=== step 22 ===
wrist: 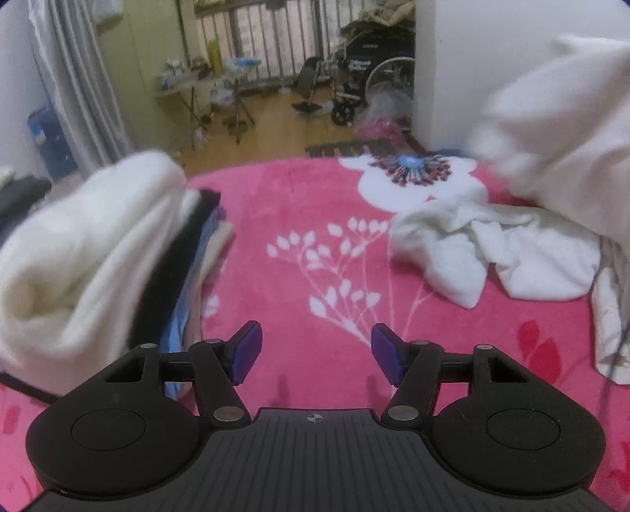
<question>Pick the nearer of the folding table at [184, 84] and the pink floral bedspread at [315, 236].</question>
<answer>That's the pink floral bedspread.</answer>
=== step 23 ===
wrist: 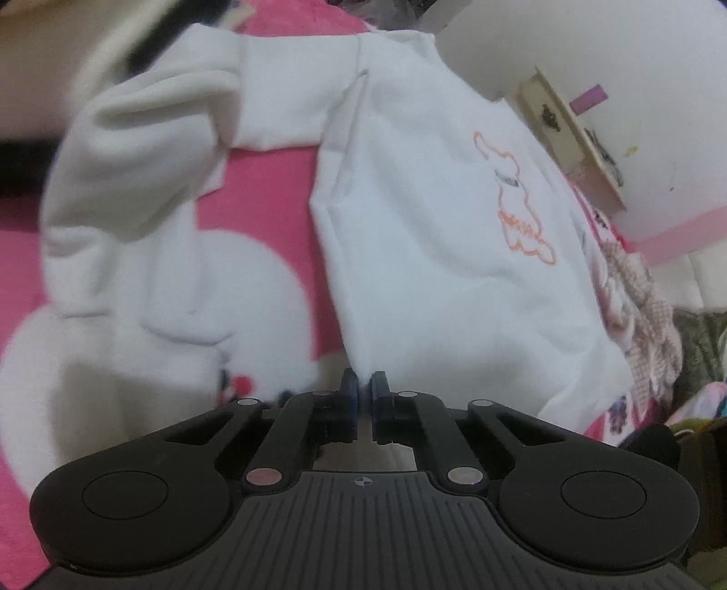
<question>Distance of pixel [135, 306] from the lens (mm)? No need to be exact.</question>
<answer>124 mm.</answer>
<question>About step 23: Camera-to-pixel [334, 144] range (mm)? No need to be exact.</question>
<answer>214 mm or so.</answer>
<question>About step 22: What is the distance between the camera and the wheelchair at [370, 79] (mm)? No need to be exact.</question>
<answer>I'd say 1419 mm.</answer>
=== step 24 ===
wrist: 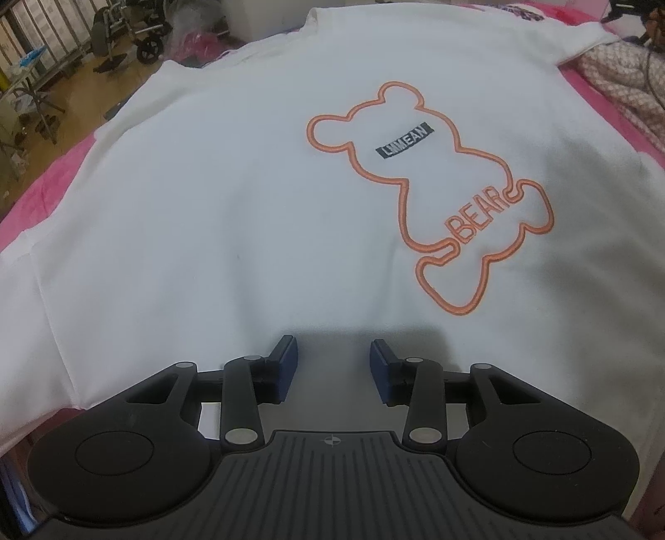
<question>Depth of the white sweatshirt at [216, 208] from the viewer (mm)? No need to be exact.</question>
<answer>I'd estimate 167 mm.</answer>
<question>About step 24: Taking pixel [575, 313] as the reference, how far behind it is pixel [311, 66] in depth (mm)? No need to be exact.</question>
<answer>About 67 mm.</answer>
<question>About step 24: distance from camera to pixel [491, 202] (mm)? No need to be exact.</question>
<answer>Somewhere near 178 mm.</answer>
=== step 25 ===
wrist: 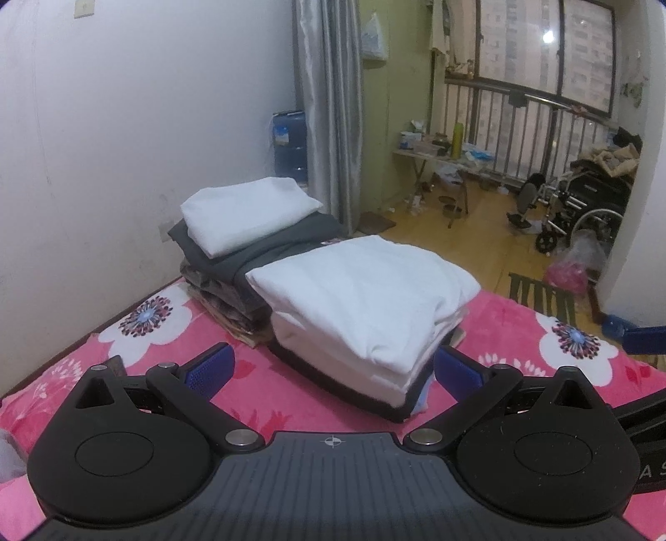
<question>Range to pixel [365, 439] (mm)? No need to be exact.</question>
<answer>Maybe 61 mm.</answer>
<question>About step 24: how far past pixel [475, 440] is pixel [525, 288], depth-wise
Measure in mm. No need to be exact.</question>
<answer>Close to 102 mm.</answer>
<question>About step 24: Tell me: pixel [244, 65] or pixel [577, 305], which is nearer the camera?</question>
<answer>Pixel [577, 305], I think.</answer>
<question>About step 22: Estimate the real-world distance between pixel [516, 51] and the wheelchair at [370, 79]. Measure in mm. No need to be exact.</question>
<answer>Estimated: 831 mm.</answer>
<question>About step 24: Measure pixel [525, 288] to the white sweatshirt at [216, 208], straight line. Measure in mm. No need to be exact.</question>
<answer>Close to 185 mm.</answer>
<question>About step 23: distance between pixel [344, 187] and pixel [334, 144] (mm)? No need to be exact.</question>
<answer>Roughly 36 mm in a straight line.</answer>
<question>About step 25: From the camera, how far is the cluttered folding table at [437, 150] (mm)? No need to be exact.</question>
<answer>1724 mm or so.</answer>
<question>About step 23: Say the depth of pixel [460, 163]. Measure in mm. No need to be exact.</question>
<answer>The depth is 312 mm.</answer>
